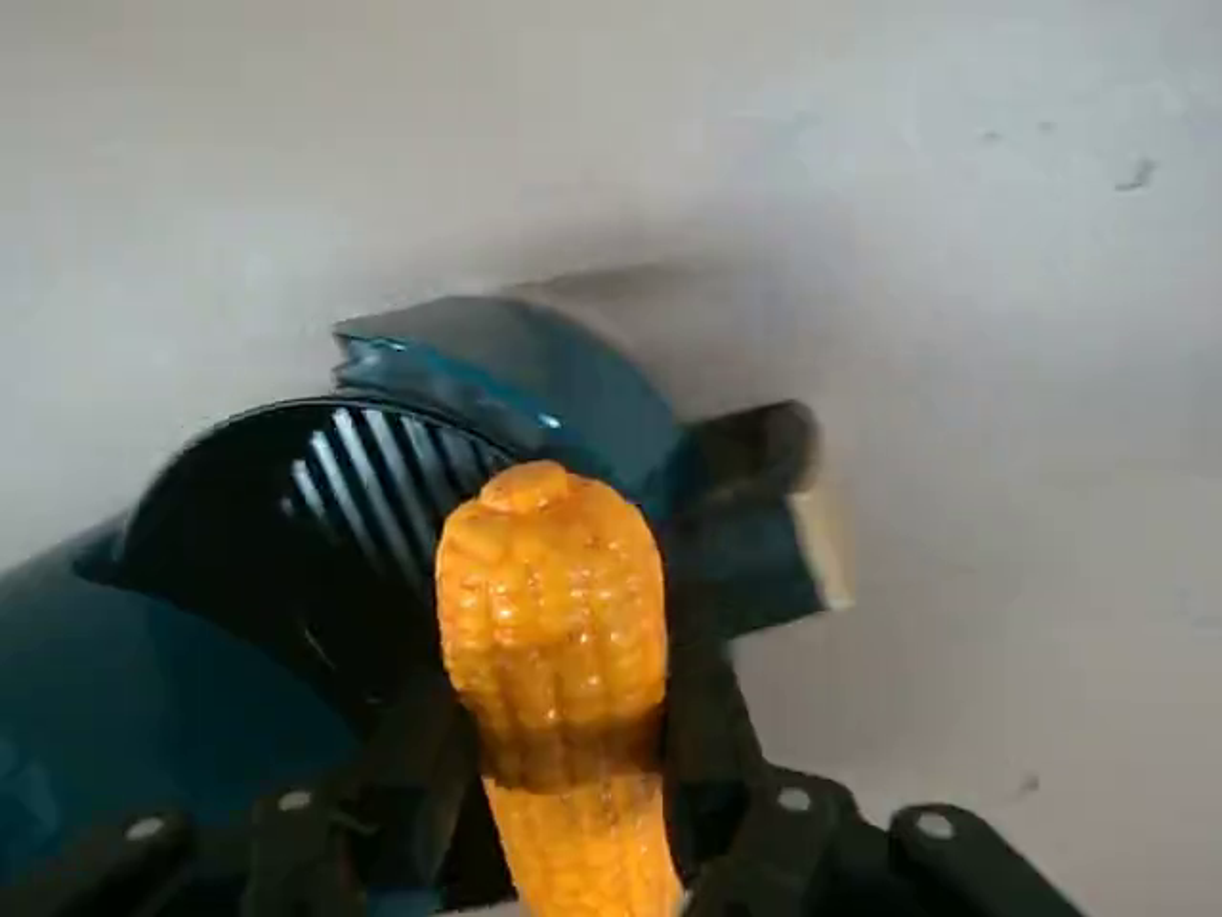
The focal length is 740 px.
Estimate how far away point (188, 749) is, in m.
0.194
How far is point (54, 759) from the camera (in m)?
0.176
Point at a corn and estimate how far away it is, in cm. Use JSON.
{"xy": [556, 631], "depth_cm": 11.9}
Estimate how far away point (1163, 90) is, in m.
0.249
